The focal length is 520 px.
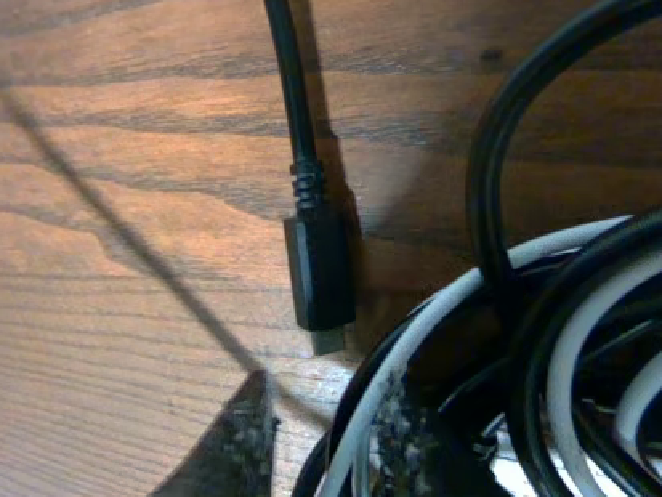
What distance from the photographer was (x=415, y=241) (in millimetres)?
95

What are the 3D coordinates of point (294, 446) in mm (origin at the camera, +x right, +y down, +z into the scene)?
(-9, 45, 120)

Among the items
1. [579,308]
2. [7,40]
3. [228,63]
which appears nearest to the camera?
[579,308]

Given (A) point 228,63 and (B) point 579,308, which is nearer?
(B) point 579,308

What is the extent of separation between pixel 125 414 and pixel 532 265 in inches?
4.62

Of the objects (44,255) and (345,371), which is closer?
(345,371)

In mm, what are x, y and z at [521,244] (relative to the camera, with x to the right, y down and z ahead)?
(31, -1, 86)

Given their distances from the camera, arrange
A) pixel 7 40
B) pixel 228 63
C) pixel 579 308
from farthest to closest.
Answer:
pixel 7 40 > pixel 228 63 > pixel 579 308

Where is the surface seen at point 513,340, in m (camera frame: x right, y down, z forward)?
(0.030, 0.015, 0.086)

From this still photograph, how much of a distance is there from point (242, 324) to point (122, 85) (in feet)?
0.202

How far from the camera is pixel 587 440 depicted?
84 millimetres

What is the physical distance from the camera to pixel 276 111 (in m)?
0.101

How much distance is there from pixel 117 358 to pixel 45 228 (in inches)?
1.63

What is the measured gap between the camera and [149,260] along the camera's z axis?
12.6 centimetres

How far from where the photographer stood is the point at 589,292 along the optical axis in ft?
0.255

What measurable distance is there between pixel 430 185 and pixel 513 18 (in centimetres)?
2.9

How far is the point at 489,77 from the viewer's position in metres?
0.083

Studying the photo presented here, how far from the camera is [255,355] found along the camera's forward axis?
11.9 centimetres

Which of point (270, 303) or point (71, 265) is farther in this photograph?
point (71, 265)

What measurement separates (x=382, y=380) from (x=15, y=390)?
0.457 feet

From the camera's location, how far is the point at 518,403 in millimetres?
86

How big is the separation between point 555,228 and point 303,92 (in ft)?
0.164

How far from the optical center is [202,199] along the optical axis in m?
0.114
